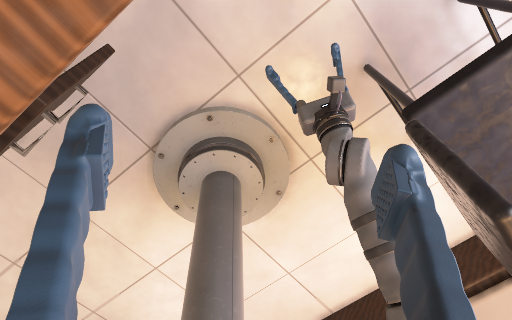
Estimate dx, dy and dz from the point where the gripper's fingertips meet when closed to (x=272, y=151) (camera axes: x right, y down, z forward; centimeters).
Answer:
(6.6, -3.0, 124.0)

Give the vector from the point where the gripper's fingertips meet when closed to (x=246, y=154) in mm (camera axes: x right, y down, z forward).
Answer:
(-31, -17, 1161)

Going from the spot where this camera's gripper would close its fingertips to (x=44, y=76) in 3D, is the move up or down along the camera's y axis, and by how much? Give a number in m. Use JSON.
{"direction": "up", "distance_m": 0.122}

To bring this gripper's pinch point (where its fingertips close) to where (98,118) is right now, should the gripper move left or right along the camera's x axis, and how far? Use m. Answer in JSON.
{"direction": "left", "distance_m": 0.062}

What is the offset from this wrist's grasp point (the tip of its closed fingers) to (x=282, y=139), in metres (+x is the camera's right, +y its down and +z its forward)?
(0.107, -0.077, 1.268)

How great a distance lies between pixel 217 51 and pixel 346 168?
836 millimetres

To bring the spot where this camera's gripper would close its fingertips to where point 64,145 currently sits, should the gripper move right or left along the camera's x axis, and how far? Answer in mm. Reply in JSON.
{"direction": "left", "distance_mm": 68}

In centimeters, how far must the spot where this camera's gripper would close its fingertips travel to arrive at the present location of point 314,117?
49.1

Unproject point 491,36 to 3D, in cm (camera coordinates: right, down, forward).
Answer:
(75.0, -39.3, 117.4)

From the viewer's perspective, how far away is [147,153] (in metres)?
1.447

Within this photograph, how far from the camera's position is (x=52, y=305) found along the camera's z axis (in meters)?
0.079

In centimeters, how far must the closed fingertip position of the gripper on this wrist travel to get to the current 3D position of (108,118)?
6.5

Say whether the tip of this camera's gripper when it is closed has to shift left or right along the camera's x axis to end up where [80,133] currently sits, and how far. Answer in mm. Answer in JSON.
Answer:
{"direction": "left", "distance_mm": 66}

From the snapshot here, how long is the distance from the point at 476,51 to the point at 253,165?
0.892 m

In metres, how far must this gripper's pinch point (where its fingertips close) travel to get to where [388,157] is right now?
0.064

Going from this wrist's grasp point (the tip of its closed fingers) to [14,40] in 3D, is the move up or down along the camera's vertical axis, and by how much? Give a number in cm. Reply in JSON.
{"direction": "up", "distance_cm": 16.7}

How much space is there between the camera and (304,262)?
1768mm

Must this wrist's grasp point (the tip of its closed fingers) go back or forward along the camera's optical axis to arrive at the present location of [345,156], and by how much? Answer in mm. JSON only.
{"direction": "forward", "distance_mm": 410}

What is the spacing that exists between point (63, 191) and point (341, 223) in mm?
1636

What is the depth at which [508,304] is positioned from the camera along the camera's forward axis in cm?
145.2
